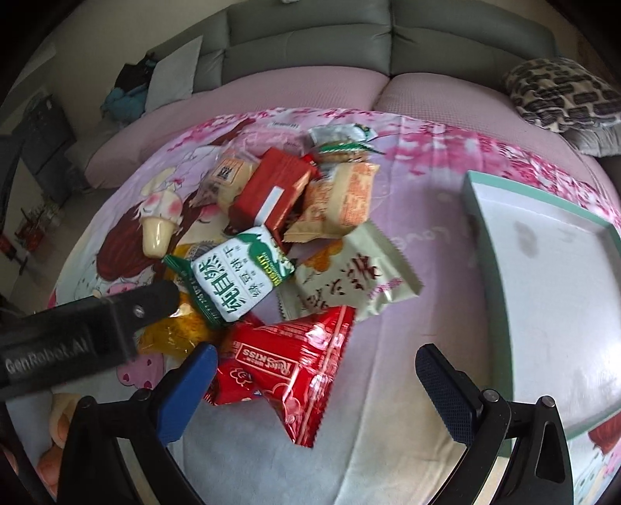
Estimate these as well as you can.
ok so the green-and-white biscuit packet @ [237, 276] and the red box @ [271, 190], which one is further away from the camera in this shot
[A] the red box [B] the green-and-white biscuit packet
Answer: A
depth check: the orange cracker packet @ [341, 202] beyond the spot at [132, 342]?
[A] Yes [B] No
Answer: A
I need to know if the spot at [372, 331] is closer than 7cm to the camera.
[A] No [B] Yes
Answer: A
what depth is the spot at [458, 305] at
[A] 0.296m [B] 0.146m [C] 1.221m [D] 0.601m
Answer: B
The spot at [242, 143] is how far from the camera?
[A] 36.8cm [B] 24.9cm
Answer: B
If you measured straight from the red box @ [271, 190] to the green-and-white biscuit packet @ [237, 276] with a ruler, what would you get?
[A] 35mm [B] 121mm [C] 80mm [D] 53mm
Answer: C
